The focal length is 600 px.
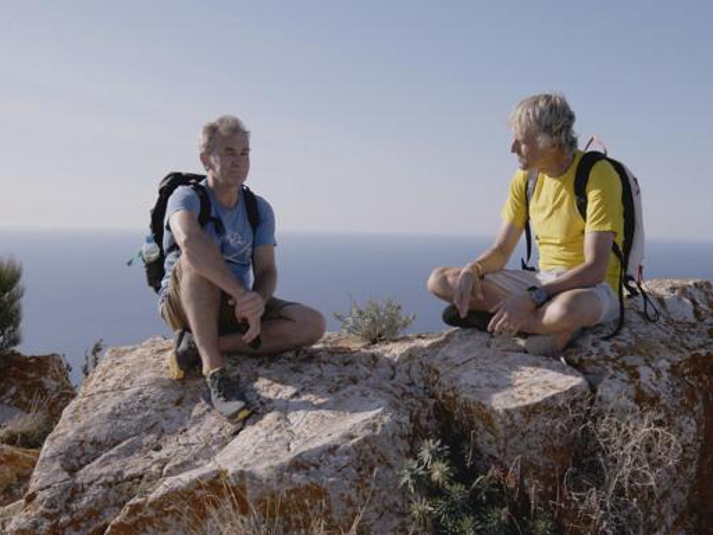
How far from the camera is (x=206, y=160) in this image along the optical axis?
468 centimetres

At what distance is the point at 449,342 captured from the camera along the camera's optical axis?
4.94 m

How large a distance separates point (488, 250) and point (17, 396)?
628 centimetres

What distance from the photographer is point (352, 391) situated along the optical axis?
441 cm

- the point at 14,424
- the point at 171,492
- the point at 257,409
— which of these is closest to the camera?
the point at 171,492

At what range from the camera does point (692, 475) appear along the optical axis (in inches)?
173

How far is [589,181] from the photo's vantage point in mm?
4477

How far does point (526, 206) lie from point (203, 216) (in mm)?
2622

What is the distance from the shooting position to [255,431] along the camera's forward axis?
4057mm

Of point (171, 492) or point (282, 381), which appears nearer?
point (171, 492)

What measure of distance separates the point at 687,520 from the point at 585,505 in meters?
1.31

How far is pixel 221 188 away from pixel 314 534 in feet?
8.79

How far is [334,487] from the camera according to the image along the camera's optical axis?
356 cm

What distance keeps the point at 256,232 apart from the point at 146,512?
7.36 feet

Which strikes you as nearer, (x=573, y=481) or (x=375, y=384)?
(x=573, y=481)

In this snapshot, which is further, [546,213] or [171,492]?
[546,213]

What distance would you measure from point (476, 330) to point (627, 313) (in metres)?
1.31

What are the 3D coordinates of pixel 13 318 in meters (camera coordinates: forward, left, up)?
(8.36, 4.82, -0.72)

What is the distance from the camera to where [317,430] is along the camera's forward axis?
3.95 metres

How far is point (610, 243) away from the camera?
14.3 ft

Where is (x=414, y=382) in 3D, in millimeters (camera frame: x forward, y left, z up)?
(4623, -444, -880)

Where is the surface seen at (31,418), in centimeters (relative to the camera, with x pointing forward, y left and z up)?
(664, 362, -169)

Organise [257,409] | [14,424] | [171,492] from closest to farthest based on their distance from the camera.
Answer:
[171,492] → [257,409] → [14,424]
